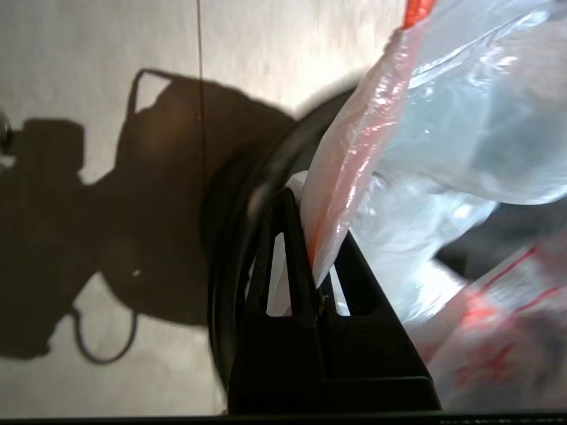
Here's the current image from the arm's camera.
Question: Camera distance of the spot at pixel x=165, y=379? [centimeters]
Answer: roughly 46.3 centimeters

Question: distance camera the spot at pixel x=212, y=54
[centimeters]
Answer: roughly 42.1 centimeters

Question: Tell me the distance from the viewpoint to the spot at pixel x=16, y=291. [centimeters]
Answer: roughly 39.7 centimeters

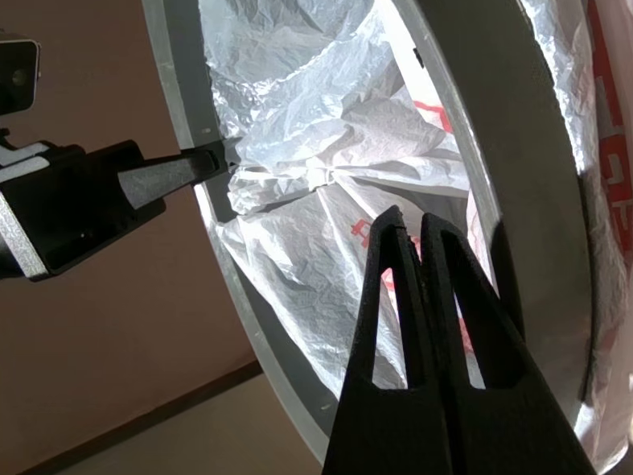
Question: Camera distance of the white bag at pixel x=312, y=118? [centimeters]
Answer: roughly 27.4 centimeters

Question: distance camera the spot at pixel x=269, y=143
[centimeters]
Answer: roughly 29.3 centimeters

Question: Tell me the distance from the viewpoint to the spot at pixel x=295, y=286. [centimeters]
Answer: roughly 28.9 centimeters

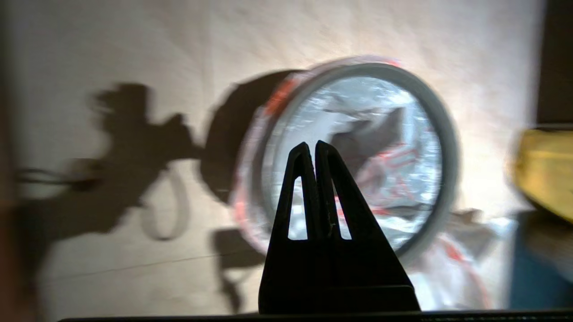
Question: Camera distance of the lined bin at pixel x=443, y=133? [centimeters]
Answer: roughly 36.6 centimeters

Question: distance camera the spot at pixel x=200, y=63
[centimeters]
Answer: roughly 53.3 centimeters

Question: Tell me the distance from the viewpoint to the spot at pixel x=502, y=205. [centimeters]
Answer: roughly 75.0 centimeters

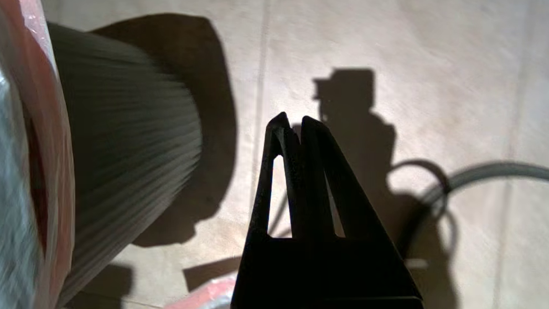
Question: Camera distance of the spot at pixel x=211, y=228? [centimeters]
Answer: roughly 48.7 centimeters

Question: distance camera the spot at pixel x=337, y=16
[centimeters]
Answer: roughly 42.9 centimeters

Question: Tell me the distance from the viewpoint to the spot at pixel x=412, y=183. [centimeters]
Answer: roughly 43.0 centimeters

